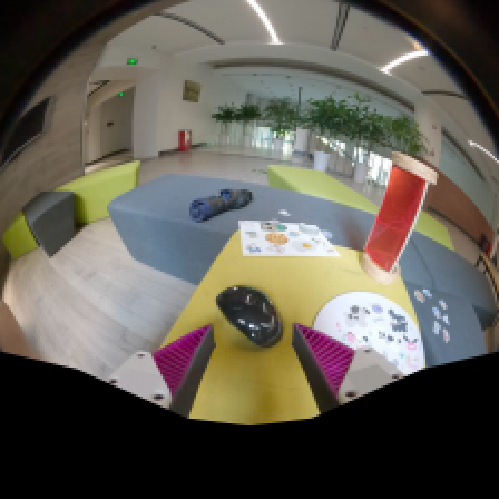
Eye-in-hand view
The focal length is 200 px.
How wide do my fingers need to spread to hold the black computer mouse located at (x=246, y=308) in cm?

About 5.0 centimetres.

What's the camera depth reading for the black computer mouse located at (x=246, y=308) in cm?

About 22.7 centimetres.

